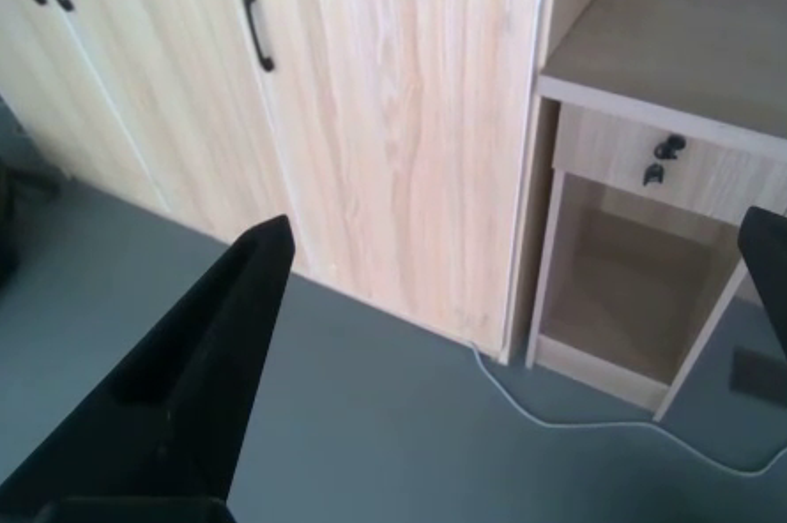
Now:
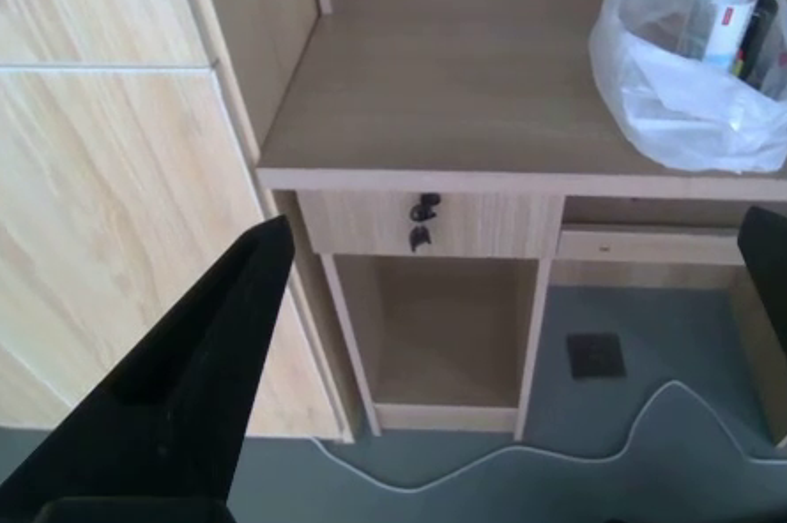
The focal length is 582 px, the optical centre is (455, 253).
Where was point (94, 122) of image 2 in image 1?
[433, 6]
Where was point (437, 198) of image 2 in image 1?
[683, 143]
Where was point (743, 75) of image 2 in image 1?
out of view
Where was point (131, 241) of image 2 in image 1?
[415, 114]
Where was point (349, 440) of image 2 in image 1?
[503, 361]
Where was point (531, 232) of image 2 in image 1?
[759, 200]
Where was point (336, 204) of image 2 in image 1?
[591, 123]
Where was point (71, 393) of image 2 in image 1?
[313, 240]
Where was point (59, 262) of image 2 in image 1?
[354, 118]
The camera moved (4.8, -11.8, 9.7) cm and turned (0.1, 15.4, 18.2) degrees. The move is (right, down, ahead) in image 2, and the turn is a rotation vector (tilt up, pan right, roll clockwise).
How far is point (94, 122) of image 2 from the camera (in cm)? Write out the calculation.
In image 1: (433, 6)
Lens distortion: small
With the camera's turn undone = (433, 6) rotated by (-0.1, -15.4, -18.2) degrees = (190, 37)
Disparity in x = 190 − 94 = 96 px
Pixels from centre = 190 − 455 = -265 px
Depth = (focal length × move right − pixels from centre × move ahead) ÷ disparity = (582 × 4.8 − (-265) × 9.7) ÷ 96 = (2793.6 − (-2570.5)) ÷ 96 = 5364.1 ÷ 96 = 55.9 cm
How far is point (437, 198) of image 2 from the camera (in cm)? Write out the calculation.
In image 1: (683, 143)
Lens distortion: small
With the camera's turn undone = (683, 143) rotated by (-0.1, -15.4, -18.2) degrees = (477, 112)
Disparity in y = 112 − 198 = -86 px
Pixels from centre = 112 − 253 = -141 px
Depth = (focal length × move down − pixels from centre × move ahead) ÷ disparity = (582 × (-11.8) − (-141) × 9.7) ÷ (-86) = (-6867.6 − (-1367.7)) ÷ (-86) = -5499.9 ÷ (-86) = 64.0 cm
